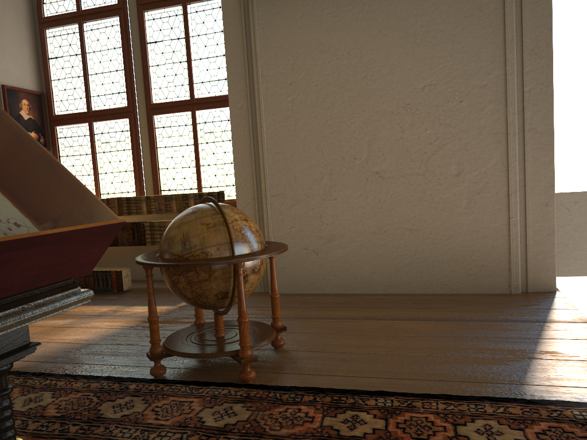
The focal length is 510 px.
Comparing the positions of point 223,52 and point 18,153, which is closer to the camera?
point 18,153

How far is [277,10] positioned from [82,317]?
462cm

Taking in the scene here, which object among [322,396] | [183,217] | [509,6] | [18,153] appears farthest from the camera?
[509,6]

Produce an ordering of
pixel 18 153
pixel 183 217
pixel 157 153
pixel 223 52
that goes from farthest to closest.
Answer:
1. pixel 157 153
2. pixel 223 52
3. pixel 183 217
4. pixel 18 153

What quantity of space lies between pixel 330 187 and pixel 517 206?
2.27 meters

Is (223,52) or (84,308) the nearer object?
(84,308)

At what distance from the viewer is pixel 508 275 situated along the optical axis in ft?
20.1

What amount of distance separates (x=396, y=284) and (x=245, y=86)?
3320 mm

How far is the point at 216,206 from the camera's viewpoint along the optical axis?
411 centimetres

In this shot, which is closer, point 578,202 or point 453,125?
point 453,125

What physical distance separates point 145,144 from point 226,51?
7.81 feet

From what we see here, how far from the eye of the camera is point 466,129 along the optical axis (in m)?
6.08

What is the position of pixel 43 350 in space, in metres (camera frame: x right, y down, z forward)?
(-2.51, 1.21, 5.09)

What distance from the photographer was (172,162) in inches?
327

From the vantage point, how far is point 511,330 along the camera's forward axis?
4.77 m

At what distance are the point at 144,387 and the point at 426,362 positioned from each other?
7.35 feet

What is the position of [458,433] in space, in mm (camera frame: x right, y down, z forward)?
(952, 1170, 2925)

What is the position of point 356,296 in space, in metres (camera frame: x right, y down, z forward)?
(0.80, 0.85, 6.51)

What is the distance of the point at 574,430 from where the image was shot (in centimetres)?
287

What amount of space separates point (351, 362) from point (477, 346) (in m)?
1.14

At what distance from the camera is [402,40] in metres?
6.17

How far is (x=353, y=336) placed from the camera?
16.1 ft

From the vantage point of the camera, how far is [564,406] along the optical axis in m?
3.16
